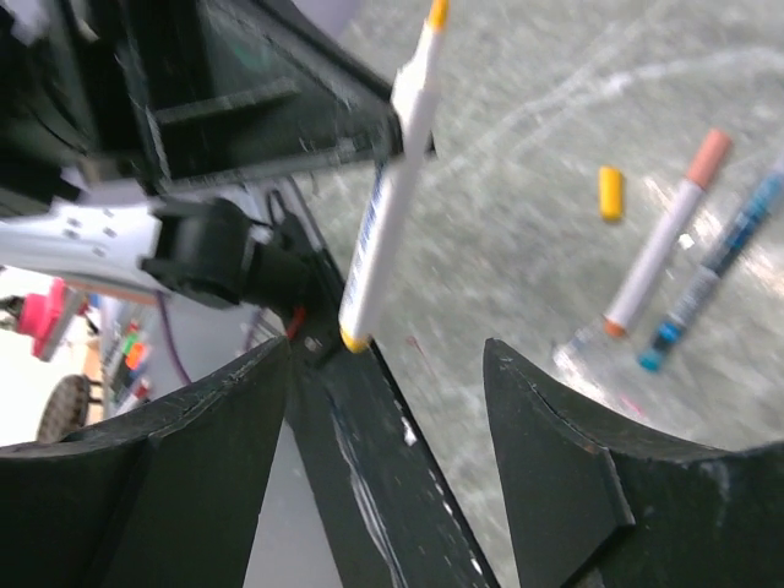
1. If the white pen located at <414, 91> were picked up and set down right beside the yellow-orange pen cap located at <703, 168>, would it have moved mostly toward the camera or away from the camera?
away from the camera
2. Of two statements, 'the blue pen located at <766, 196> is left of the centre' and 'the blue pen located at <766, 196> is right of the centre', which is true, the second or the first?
the second
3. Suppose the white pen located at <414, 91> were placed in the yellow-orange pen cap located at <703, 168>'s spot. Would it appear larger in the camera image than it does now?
no
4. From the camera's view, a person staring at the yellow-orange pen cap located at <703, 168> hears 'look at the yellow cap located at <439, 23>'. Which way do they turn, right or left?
left
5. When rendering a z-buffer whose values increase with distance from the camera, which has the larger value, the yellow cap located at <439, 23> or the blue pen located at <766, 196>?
the blue pen
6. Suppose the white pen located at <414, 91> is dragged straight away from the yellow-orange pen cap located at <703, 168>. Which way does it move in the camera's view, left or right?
left
